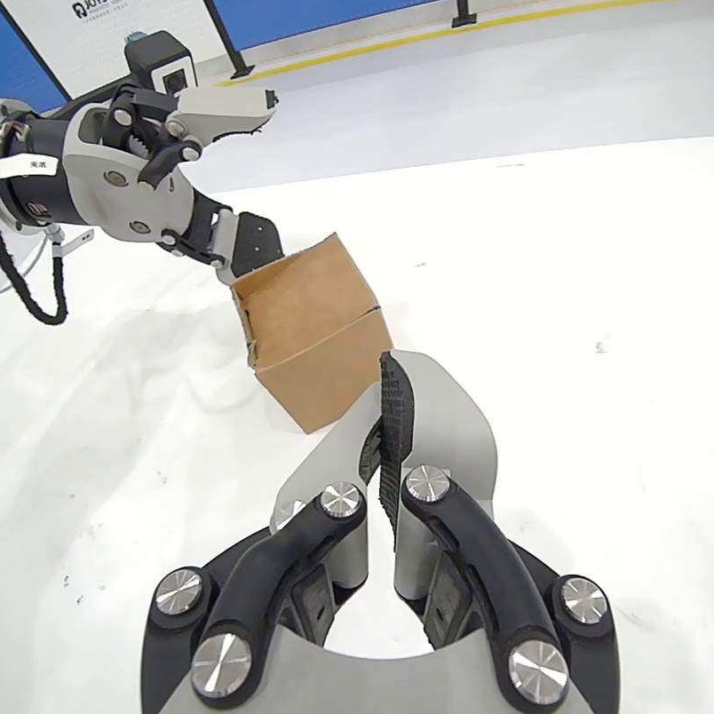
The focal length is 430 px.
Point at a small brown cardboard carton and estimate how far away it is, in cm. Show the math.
Location: (313, 324)
Edges: (251, 366), (378, 303)
Span in the image = √((378 - 251)² + (366 - 303)²) = 142 px
Actual span ≈ 8.3 cm
Depth = focal length · actual span / span in the image = 430 · 8.3 / 142 = 25.1 cm
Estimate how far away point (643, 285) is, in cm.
29.1
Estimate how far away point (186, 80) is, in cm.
27.0
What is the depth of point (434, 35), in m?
2.241
